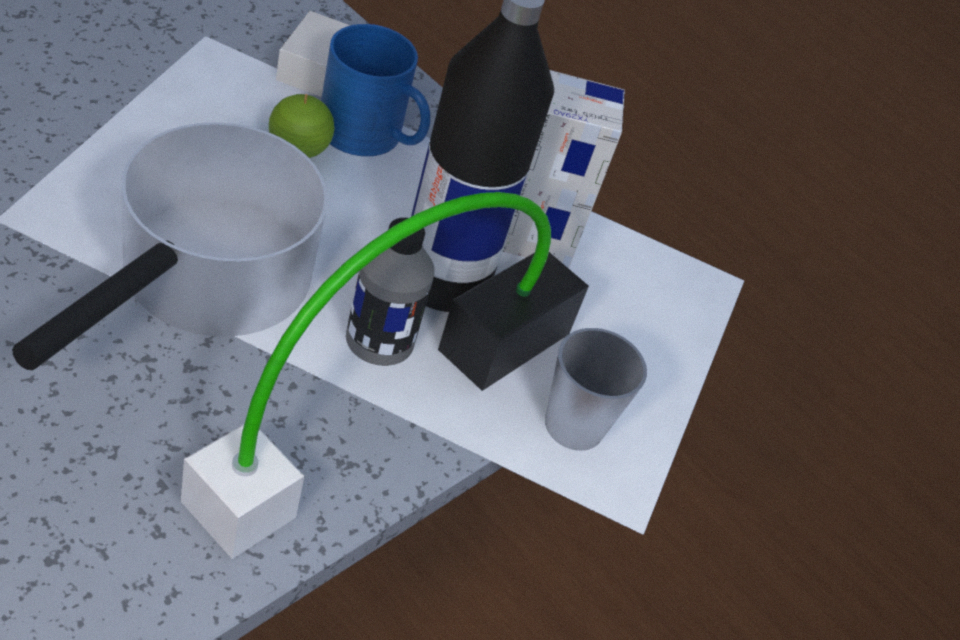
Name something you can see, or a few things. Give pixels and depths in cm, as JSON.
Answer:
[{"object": "box", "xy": [307, 53], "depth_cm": 129.5}, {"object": "pot", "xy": [212, 215], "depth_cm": 116.2}]

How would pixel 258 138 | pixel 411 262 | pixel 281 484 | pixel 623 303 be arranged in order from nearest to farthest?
pixel 281 484 → pixel 411 262 → pixel 258 138 → pixel 623 303

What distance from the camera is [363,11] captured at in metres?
2.831

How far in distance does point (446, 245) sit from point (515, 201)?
13.3 centimetres

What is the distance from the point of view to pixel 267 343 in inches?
42.50

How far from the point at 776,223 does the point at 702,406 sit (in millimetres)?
579

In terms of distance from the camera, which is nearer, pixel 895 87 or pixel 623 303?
pixel 623 303

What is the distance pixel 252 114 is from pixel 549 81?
394 millimetres

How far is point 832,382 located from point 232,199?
1.505 meters

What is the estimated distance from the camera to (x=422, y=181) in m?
1.081

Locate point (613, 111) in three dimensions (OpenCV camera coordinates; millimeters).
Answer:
(118, -185, 1118)

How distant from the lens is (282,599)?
3.058ft

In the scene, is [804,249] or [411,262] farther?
[804,249]

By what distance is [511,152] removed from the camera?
1.017 meters

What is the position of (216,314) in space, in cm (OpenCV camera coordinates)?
(-22.0, -0.5, 105.1)

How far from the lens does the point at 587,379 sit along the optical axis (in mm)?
1089

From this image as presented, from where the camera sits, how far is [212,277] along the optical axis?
101.7cm

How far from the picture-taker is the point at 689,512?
6.839ft
